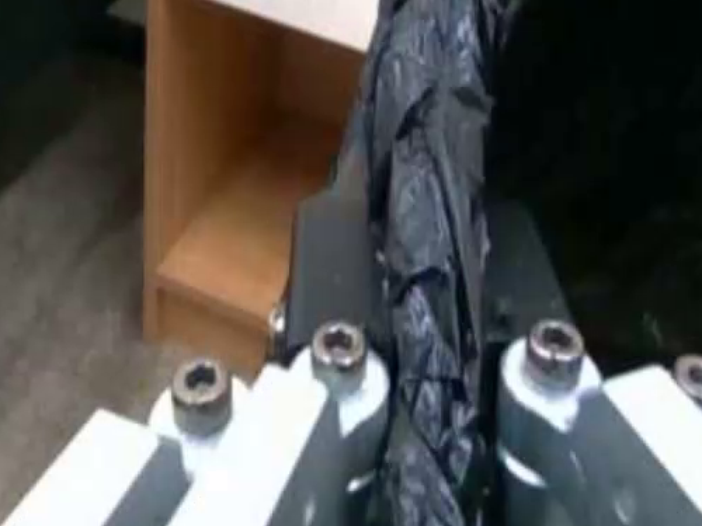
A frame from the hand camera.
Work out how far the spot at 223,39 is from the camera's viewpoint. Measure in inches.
24.2 inches
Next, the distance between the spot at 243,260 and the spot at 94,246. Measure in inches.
7.4 inches
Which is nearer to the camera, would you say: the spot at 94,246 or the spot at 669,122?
the spot at 669,122
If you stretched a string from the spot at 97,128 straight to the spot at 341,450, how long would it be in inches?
33.1 inches
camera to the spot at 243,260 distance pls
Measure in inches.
25.3 inches
